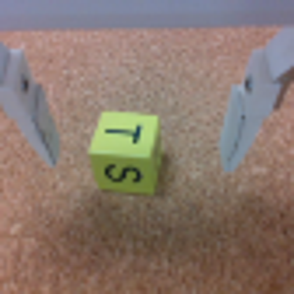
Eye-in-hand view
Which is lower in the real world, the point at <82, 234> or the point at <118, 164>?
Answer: The one that's lower is the point at <82, 234>.
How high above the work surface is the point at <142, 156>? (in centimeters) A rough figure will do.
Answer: Relative to the work surface, the height of the point at <142, 156> is 3 cm.
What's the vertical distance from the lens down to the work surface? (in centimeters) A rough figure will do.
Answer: The lens's height over the work surface is 18 cm.
